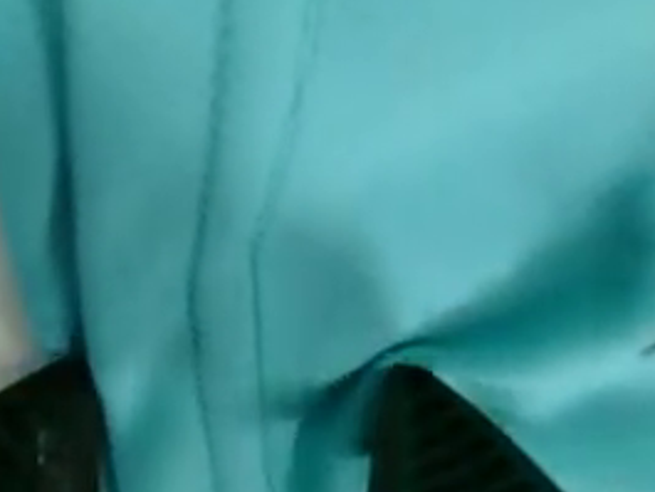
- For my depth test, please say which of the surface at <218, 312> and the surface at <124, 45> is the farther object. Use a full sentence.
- As for the surface at <218, 312> and the surface at <124, 45>, the farther away is the surface at <218, 312>.
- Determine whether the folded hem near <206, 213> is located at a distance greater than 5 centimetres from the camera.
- Yes
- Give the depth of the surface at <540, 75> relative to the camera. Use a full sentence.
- The surface at <540, 75> sits 11.0 centimetres from the camera.
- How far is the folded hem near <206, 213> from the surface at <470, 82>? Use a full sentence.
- The folded hem near <206, 213> and the surface at <470, 82> sit about 2.8 centimetres from each other.
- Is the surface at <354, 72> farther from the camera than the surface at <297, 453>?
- No
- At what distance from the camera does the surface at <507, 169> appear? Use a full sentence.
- Along the camera's viewing axis, the surface at <507, 169> is 11.7 centimetres out.
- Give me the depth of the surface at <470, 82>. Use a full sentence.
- Along the camera's viewing axis, the surface at <470, 82> is 10.8 centimetres out.
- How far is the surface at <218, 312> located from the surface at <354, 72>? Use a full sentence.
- The direct distance between the surface at <218, 312> and the surface at <354, 72> works out to 3.0 centimetres.
